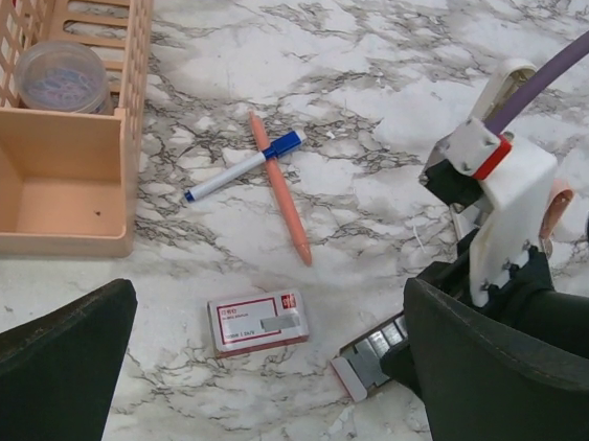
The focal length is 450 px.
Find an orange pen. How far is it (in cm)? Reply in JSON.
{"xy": [277, 180], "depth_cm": 37.3}
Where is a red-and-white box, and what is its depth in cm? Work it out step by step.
Position in the image: (258, 321)
Opposite edges: (211, 330), (305, 313)
Apparent size = sqrt((305 - 211)^2 + (330 - 313)^2) = 96 px
Physical size ≈ 6.8 cm
Depth = focal length * physical size / apparent size = 450 * 6.8 / 96 = 31.9 cm
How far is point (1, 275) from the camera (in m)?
0.313
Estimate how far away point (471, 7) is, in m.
0.513
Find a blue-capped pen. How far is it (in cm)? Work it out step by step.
Position in the image: (287, 143)
Opposite edges: (185, 198), (303, 134)
Apparent size = sqrt((303 - 185)^2 + (198 - 134)^2) = 134 px
Physical size ≈ 10.8 cm
Depth = focal length * physical size / apparent size = 450 * 10.8 / 134 = 36.3 cm
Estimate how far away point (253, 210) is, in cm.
37.0
